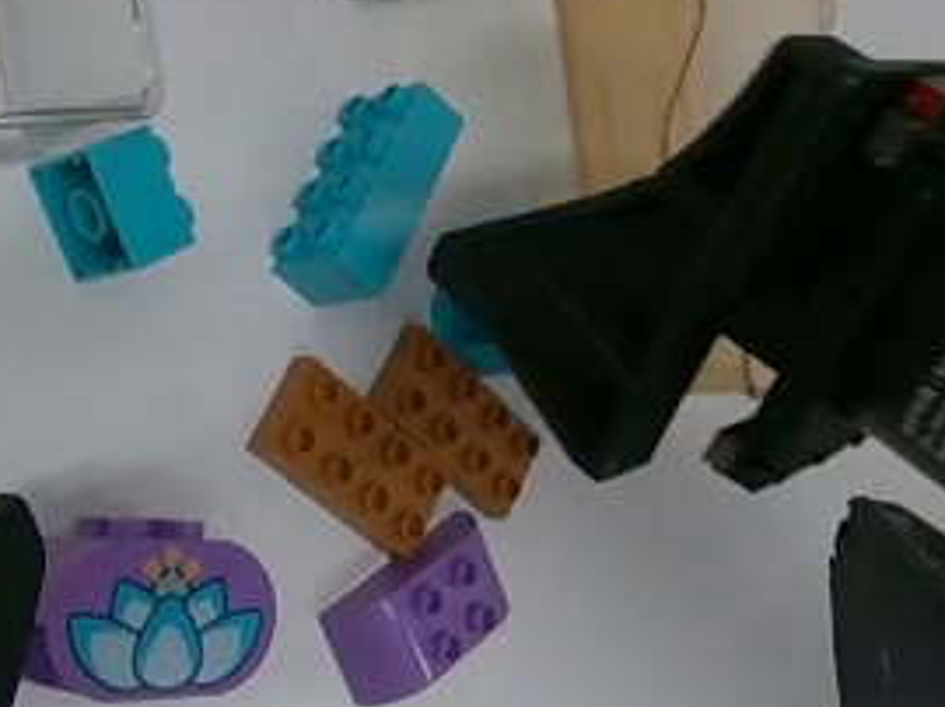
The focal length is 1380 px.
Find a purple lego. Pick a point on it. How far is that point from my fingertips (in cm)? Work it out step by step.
Where the fingertips would meet: at (399, 534), depth: about 14.9 cm
Purple lego: at (435, 603), depth: about 40.4 cm
Ahead = object depth - fingertip depth = 40.4 - 14.9 = 25.5 cm
Right of the fingertips: about 0.0 cm
Down from the fingertips: about 4.9 cm
Total distance = sqrt(ahead^2 + right^2 + down^2) = sqrt(25.5^2 + 0.0^2 + 4.9^2) = 26.0 cm
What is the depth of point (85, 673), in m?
0.315
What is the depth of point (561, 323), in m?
0.312
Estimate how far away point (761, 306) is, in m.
0.291
